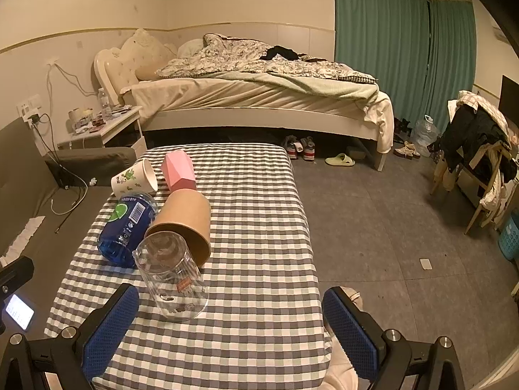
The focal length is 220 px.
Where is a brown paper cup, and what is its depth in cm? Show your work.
Location: (185, 213)
Edges: (162, 207), (210, 236)
Size in the image = √((210 - 162)² + (236 - 207)²) = 56 px
Physical size ≈ 7.3 cm
Depth = focal length × physical size / size in the image = 220 × 7.3 / 56 = 28.7 cm
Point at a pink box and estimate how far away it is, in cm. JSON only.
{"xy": [177, 166], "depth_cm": 39.1}
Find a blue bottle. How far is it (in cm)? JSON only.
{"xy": [133, 215], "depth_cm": 29.5}
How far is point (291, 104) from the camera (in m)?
1.212
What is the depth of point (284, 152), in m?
0.536
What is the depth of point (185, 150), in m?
0.553
